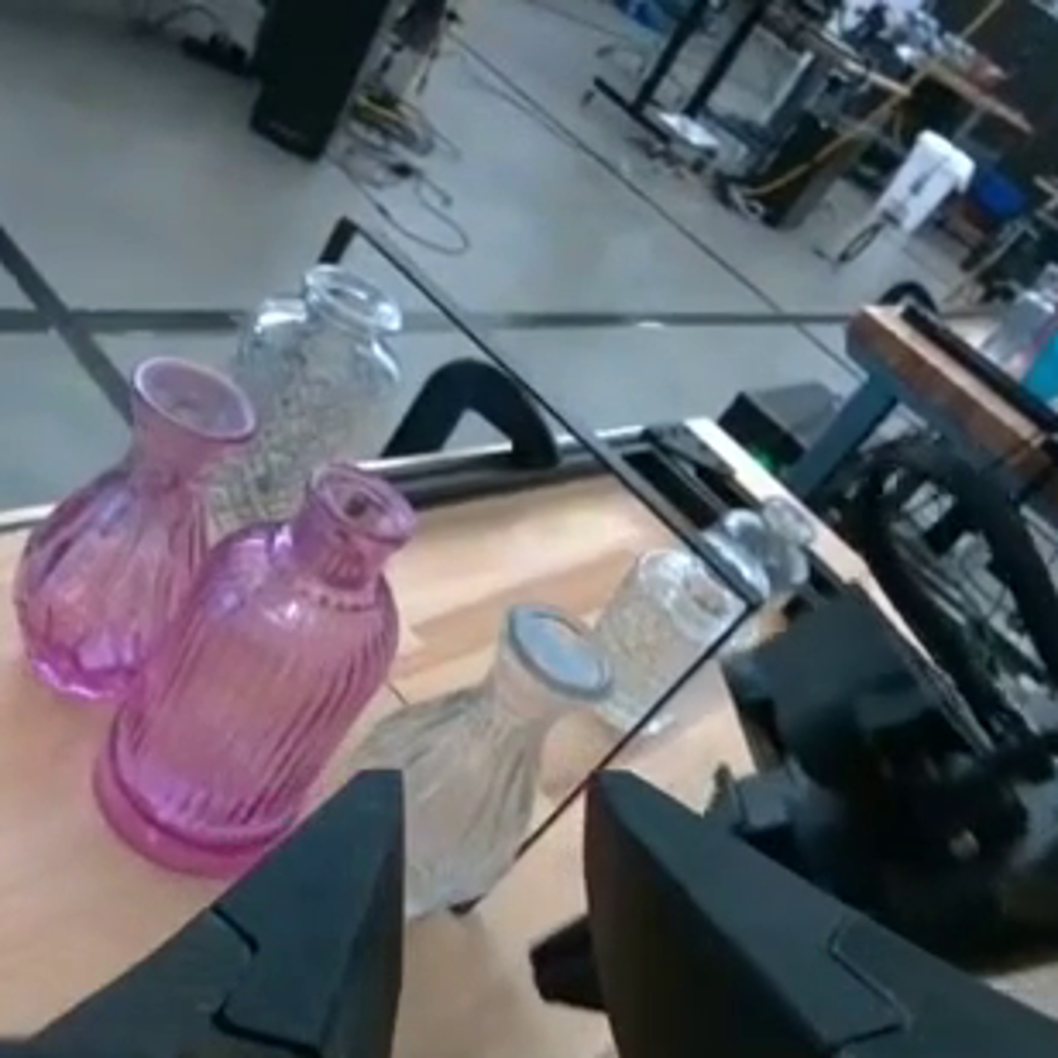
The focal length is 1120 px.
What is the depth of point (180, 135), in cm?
317.2
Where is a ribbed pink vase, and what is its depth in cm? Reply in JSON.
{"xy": [259, 681], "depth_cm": 30.3}
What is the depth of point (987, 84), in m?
5.363
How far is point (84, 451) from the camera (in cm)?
195.5
